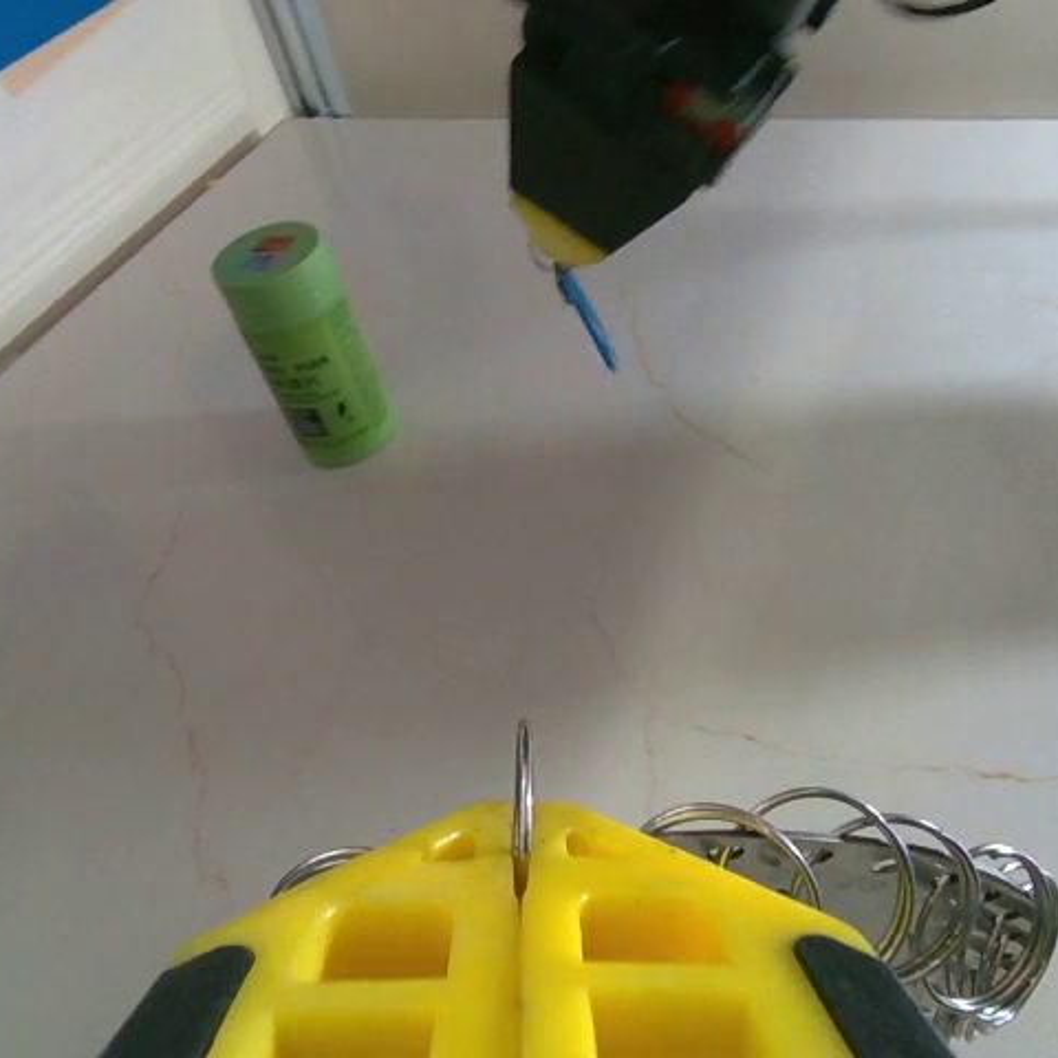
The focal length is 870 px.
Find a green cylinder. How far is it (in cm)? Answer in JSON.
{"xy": [276, 276], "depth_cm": 35.4}
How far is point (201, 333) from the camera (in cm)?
54.0
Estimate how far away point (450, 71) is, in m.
0.737
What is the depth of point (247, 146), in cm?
75.4
